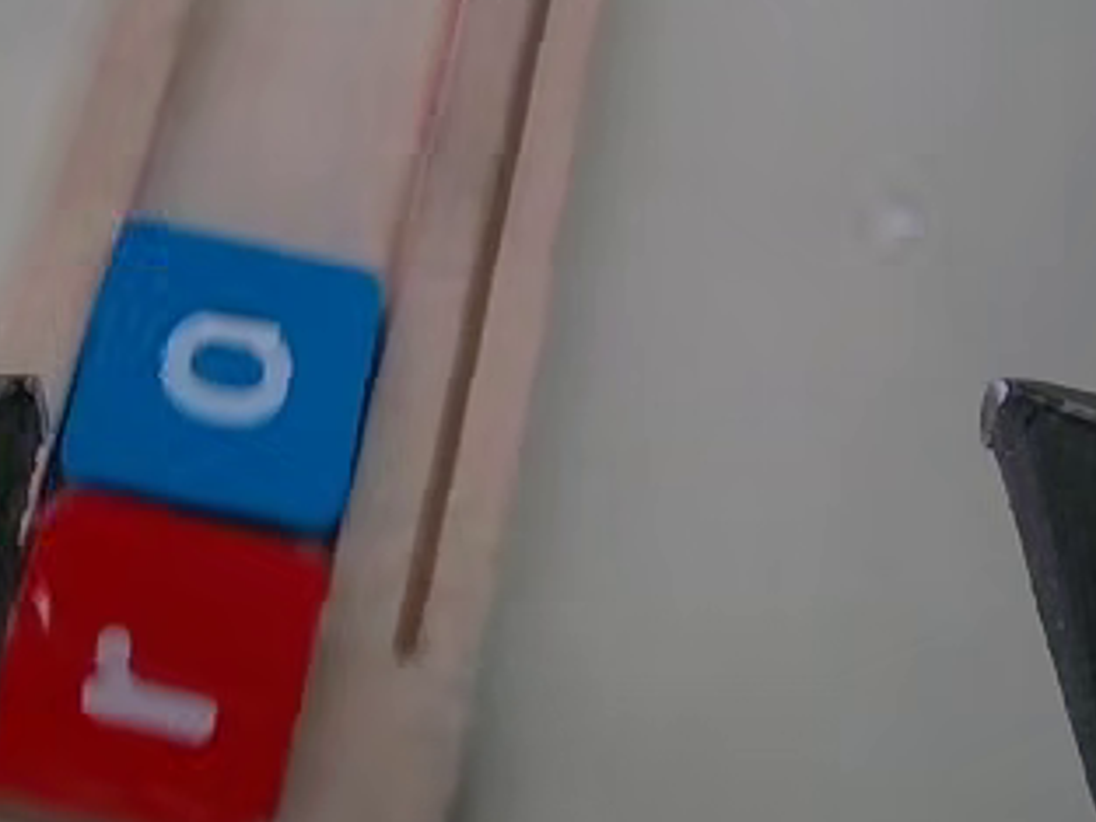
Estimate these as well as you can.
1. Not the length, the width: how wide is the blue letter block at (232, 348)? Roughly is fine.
Close to 30 millimetres.
